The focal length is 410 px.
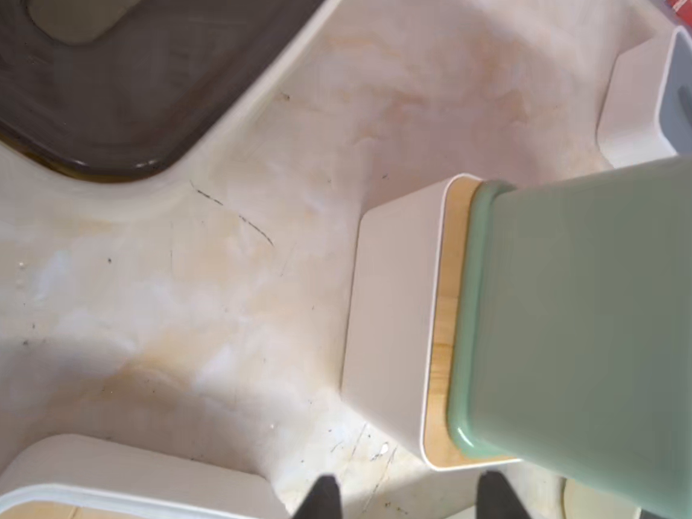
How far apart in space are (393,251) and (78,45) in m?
0.148

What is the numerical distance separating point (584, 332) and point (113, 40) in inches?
7.74

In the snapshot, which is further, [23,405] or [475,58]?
[475,58]

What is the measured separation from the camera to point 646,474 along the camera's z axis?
111 millimetres

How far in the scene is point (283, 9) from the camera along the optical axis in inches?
7.24

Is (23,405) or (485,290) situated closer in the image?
(485,290)

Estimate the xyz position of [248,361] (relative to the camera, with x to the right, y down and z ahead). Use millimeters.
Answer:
(-52, 54, 240)

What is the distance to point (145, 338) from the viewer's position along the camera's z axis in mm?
221

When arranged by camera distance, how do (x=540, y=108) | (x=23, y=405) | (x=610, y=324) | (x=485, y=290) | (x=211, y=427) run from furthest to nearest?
1. (x=540, y=108)
2. (x=211, y=427)
3. (x=23, y=405)
4. (x=485, y=290)
5. (x=610, y=324)

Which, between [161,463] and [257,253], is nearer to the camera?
[161,463]

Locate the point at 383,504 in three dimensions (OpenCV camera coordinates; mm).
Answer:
(27, 155, 270)

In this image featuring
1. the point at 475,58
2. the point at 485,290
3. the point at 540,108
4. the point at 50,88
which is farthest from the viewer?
the point at 540,108

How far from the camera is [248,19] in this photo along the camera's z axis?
179 mm

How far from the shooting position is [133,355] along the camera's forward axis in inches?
8.59

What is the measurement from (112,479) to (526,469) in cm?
30.4

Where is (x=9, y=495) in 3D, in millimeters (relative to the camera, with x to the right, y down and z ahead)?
(-107, 72, 149)

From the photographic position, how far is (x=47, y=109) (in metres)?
0.150

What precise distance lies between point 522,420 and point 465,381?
0.103 feet

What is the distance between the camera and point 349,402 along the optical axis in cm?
24.7

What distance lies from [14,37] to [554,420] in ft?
0.720

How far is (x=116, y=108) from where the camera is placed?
15.9 centimetres

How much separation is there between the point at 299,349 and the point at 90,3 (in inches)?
6.88

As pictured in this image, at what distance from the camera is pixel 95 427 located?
211mm
